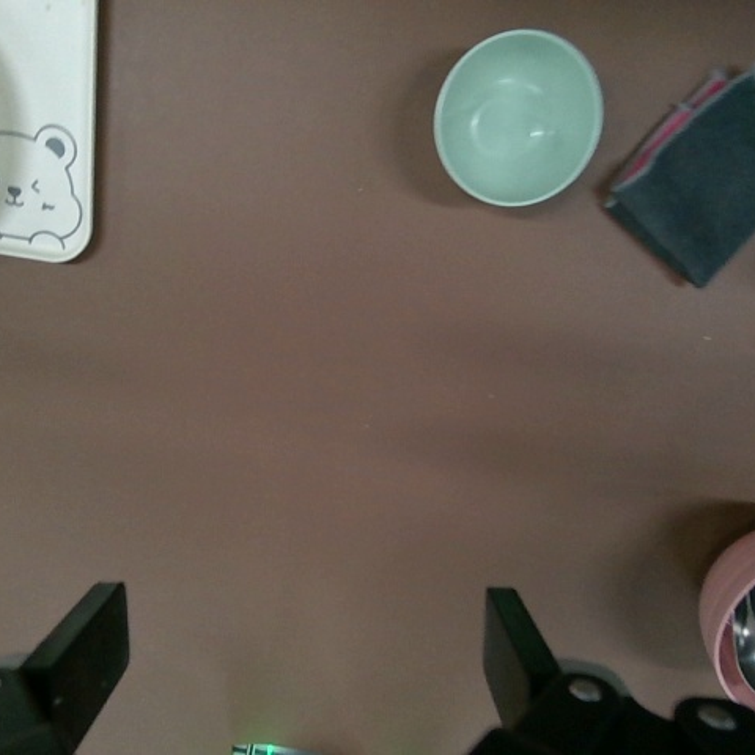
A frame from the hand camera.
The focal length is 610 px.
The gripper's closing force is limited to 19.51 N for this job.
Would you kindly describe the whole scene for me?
A brown tabletop is seen from above, with a pale green bowl, a folded dark cloth and part of a white tray with a bear drawing near the top. A pink container holding something shiny and metallic sits at the right edge. Two black gripper fingers reach in from the bottom, with a small green glow between them.

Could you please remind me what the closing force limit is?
The closing force is limited to 19.51 N.

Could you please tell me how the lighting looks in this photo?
Rather dim, with soft shadows

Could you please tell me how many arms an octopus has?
An octopus has eight arms.

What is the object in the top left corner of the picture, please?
It is a white tray with rounded corners and a cartoon bear drawn on it.

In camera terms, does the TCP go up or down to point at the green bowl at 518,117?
up

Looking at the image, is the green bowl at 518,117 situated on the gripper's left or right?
right

